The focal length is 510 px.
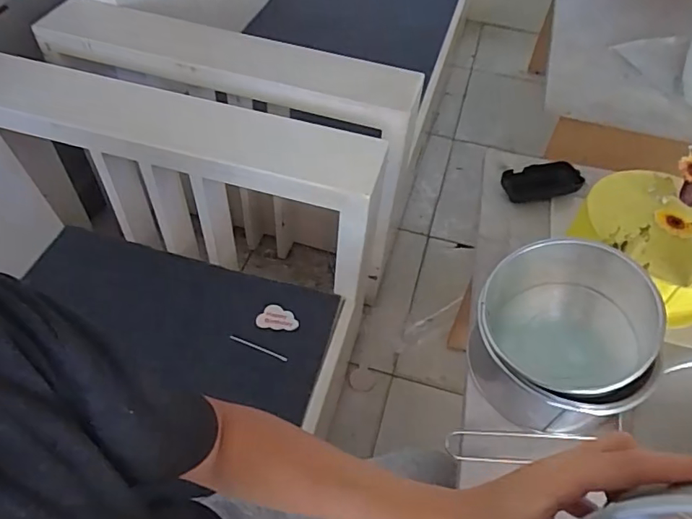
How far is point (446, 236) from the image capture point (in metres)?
1.318

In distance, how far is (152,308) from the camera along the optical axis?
2.676 feet

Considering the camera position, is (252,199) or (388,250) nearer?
(252,199)

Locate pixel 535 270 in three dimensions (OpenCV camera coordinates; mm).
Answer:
(209, 12, 565)

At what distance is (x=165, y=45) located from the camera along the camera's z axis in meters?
0.814

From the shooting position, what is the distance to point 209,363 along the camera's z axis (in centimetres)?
75.8

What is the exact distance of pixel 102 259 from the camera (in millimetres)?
850

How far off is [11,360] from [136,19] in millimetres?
783

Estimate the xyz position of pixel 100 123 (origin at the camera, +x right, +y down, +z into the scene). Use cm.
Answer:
(-32.9, -18.1, 68.8)

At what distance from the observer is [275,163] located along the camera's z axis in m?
0.667

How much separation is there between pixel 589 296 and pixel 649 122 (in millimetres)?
505

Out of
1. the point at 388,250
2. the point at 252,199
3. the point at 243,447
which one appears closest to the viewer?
the point at 243,447

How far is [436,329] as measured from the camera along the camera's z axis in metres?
1.092

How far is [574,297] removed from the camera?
1.783ft

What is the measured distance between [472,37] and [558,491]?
1.994 m

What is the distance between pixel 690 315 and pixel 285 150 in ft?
1.701

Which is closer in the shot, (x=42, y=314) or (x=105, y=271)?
(x=42, y=314)

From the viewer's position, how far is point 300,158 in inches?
26.64

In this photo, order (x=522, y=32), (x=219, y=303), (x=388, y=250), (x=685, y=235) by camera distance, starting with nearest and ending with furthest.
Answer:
(x=685, y=235) → (x=219, y=303) → (x=388, y=250) → (x=522, y=32)

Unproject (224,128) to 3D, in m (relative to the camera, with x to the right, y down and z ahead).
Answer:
(-0.169, -0.182, 0.715)

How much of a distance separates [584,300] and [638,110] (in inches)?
20.63

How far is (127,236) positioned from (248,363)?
313mm

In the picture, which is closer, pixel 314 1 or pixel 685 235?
pixel 685 235
